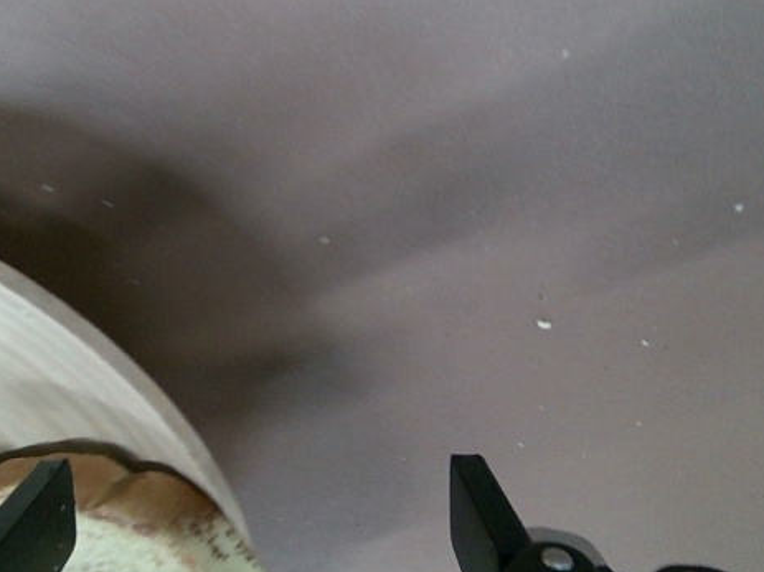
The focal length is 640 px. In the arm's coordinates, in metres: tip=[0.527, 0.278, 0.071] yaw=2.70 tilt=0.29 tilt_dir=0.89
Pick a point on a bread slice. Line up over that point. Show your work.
Bread slice: pixel (159, 559)
Spot straight below the gripper: (286, 323)
Offset right in the image ~ -0.038 m
Offset up in the image ~ -0.057 m
Image right, in the arm's axes = (cos(yaw), sin(yaw)) = (cos(2.70), sin(2.70)) = (-0.904, 0.427)
Image up, in the arm's axes = (-sin(yaw), cos(yaw)) = (-0.427, -0.904)
Move = offset right * image right + offset up * image up = -0.038 * (-0.904, 0.427) + (-0.057) * (-0.427, -0.904) = (0.059, 0.035) m
Target = tip + move = (0.527, 0.278) + (0.059, 0.035) = (0.586, 0.313) m
Distance to move = sqrt(0.059**2 + 0.035**2) = 0.069 m
Lined up before moving (within 0.02 m)? 0.069 >= 0.02, so no
